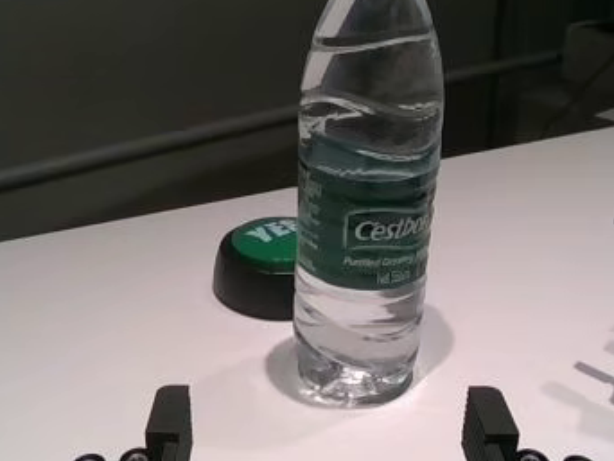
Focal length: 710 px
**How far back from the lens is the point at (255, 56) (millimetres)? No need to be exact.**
1058

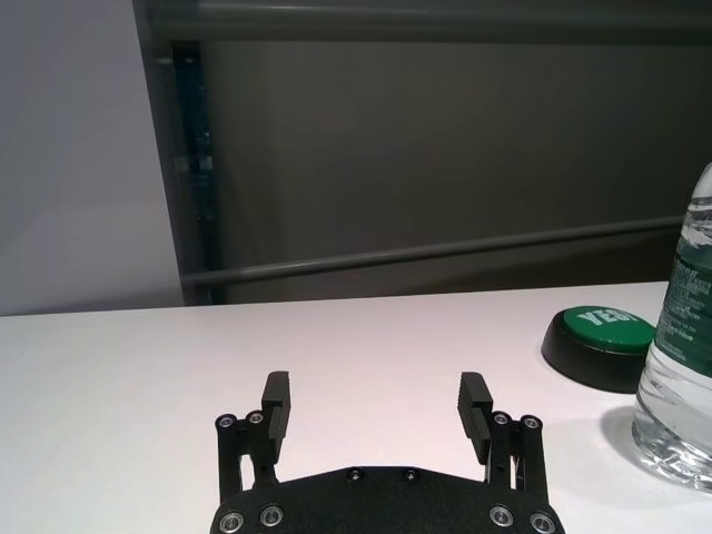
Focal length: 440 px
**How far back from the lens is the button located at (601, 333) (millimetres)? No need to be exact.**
320

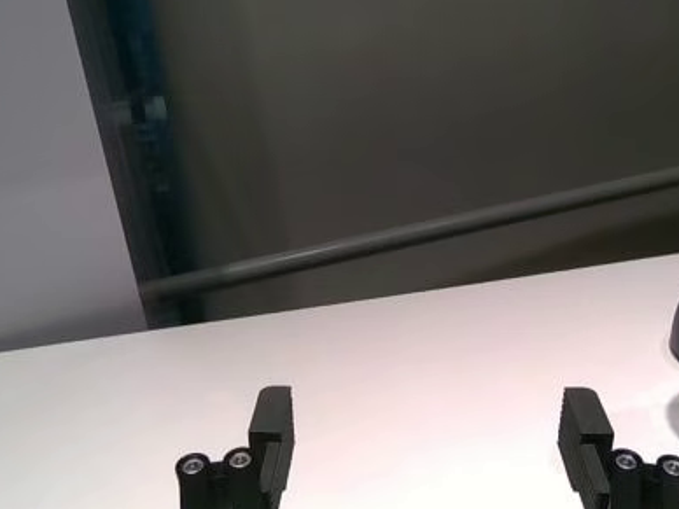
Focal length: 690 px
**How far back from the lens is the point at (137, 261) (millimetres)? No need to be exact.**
557

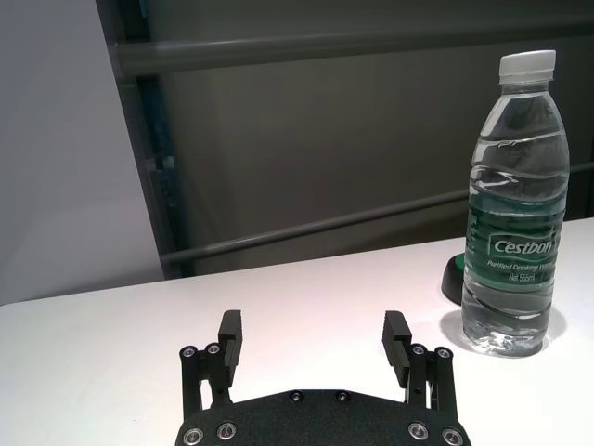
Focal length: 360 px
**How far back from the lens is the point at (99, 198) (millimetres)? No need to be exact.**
466

